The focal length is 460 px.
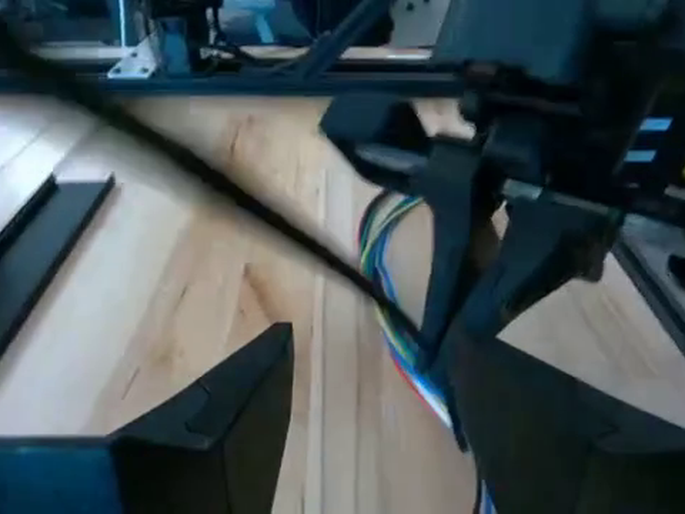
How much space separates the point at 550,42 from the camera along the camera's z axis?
0.132 m

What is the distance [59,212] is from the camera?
341mm

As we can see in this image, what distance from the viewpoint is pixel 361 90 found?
1.733 feet

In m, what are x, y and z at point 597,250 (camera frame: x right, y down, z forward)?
(0.093, -0.002, 0.171)

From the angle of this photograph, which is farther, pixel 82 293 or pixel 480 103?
pixel 82 293

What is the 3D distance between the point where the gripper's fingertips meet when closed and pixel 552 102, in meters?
0.095

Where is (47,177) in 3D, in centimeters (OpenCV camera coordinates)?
(-23.9, -6.4, 36.7)

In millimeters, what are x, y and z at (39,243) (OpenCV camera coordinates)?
(-210, -9, 311)

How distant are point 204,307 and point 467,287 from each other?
0.160 meters

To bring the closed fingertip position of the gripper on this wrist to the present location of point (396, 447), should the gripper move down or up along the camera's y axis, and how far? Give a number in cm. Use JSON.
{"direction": "down", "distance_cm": 6.9}

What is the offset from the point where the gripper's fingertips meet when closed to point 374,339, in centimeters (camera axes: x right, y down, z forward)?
(1.1, 2.6, 15.1)

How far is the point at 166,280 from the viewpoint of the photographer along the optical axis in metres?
0.292

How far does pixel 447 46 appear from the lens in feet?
0.505

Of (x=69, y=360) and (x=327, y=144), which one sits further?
(x=327, y=144)

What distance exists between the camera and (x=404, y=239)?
1.086ft

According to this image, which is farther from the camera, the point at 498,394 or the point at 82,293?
the point at 82,293

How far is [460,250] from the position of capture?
184 mm

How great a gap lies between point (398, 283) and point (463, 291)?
0.353 ft

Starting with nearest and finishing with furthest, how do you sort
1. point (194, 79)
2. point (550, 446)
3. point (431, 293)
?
point (550, 446) < point (431, 293) < point (194, 79)

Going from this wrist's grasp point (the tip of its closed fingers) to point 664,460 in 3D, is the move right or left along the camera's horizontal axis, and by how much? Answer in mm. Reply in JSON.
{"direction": "right", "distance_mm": 25}

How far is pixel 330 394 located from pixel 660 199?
0.533ft

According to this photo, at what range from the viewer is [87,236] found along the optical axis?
1.066ft

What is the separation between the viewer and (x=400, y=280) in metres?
0.298

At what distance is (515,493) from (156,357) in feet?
0.706

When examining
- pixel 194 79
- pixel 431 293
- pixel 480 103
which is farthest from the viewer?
pixel 194 79

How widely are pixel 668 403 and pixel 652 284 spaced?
0.094 m

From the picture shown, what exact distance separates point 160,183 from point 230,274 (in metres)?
0.136
